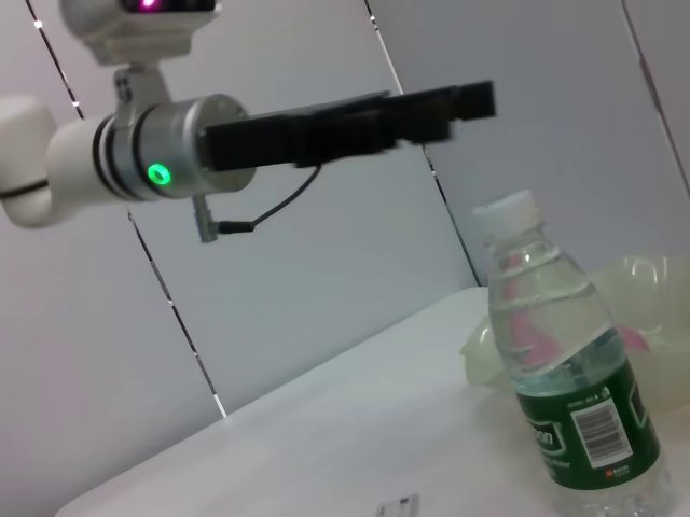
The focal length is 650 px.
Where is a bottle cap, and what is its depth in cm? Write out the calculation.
Pixel: (509, 215)
Edges: (480, 228), (536, 205)
Span in pixels = √((536 − 480)² + (228 − 205)²) = 61 px
Physical span ≈ 2.9 cm
Depth = focal length × physical span / span in pixels = 650 × 2.9 / 61 = 30.9 cm
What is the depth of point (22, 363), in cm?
75.2
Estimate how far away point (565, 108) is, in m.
0.652
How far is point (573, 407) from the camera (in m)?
0.324
